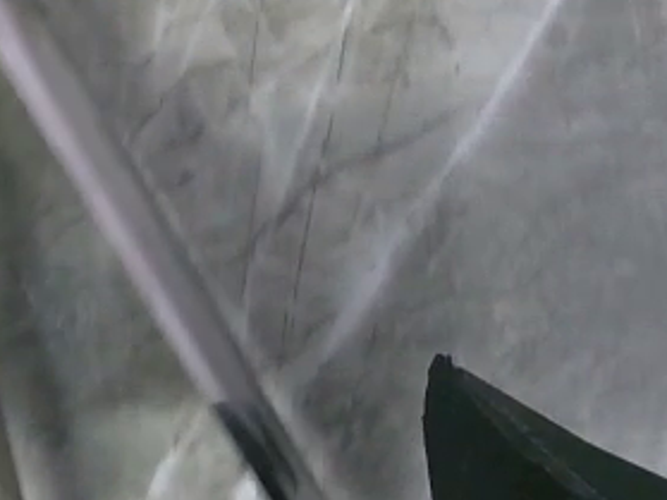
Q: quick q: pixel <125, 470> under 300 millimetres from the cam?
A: yes
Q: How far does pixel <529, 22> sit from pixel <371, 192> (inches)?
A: 1.3 inches
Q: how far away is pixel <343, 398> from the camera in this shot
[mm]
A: 161 millimetres
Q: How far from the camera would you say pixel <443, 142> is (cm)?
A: 14.9 centimetres
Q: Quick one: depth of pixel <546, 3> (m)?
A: 0.144 metres
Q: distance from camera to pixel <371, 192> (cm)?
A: 15.0 centimetres
